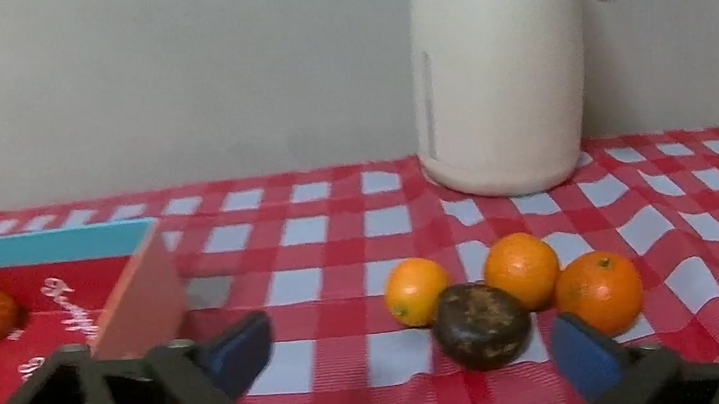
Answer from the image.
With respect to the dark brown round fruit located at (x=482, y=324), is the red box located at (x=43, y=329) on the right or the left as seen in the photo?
Left.
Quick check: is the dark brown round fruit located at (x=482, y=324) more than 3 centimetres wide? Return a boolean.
True
